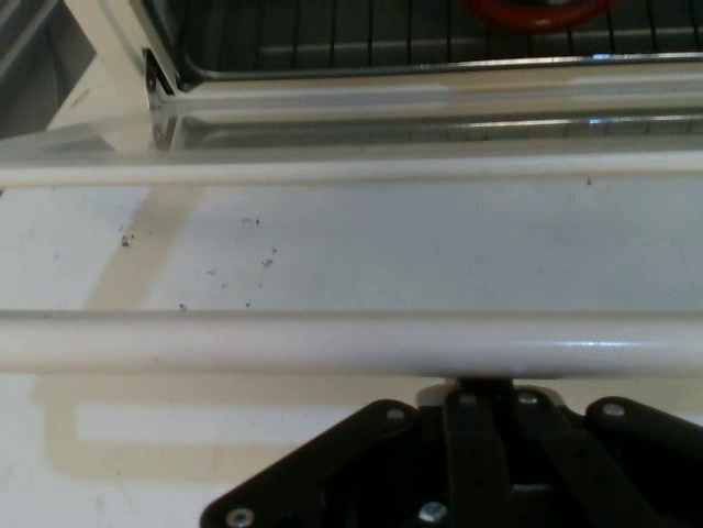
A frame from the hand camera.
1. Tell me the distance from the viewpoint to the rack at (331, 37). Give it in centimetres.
38.1 cm
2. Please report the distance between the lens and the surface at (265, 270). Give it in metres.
0.366 m
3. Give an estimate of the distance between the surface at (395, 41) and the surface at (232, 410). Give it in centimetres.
22.3 cm
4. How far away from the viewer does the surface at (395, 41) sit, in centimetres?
37.5 cm
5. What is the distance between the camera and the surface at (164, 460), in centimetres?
34.6 cm
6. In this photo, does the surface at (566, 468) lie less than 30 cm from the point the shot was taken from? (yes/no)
yes
